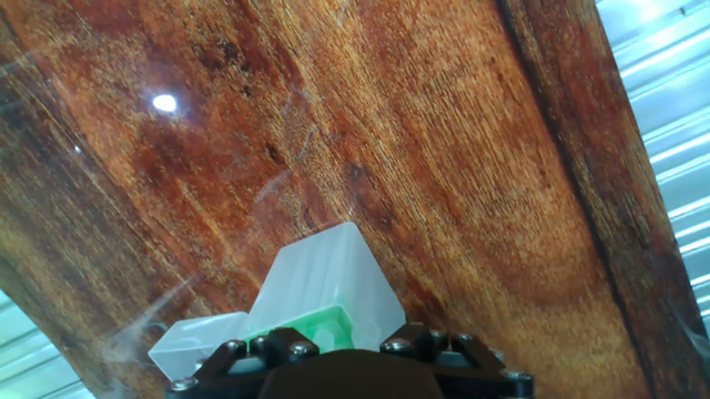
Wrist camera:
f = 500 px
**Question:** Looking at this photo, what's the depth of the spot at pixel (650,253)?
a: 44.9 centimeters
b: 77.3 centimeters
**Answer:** a: 44.9 centimeters

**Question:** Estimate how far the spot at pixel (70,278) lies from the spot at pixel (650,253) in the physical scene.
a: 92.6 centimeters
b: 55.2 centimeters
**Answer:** b: 55.2 centimeters

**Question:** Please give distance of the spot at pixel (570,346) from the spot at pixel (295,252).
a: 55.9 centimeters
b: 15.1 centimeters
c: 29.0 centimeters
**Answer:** c: 29.0 centimeters

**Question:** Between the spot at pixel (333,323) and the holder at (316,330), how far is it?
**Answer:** 1.3 centimeters.

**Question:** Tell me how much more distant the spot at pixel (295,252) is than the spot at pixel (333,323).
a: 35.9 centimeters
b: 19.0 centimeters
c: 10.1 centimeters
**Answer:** c: 10.1 centimeters

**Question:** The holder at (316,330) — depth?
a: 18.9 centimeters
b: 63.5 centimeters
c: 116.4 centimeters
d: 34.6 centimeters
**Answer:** d: 34.6 centimeters

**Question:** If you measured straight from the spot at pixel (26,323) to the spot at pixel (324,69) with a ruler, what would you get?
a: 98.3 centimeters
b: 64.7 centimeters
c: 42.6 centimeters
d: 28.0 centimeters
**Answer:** c: 42.6 centimeters

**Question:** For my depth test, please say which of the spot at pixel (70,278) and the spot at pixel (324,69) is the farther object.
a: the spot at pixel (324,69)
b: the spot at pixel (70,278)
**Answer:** b: the spot at pixel (70,278)

